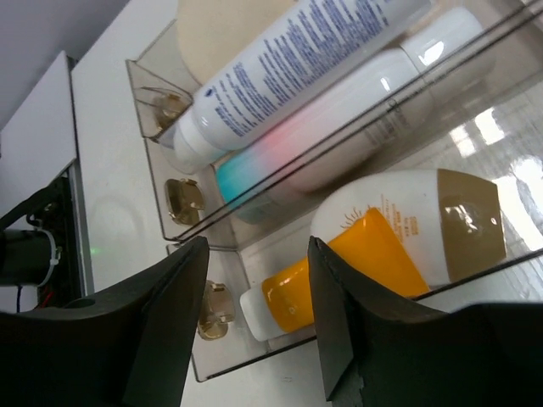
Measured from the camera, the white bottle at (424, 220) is one hundred fifty-eight millimetres away.
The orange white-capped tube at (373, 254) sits one hundred fifty-eight millimetres from the camera.
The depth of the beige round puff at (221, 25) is two hundred twelve millimetres.
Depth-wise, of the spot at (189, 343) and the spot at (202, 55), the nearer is the spot at (189, 343).
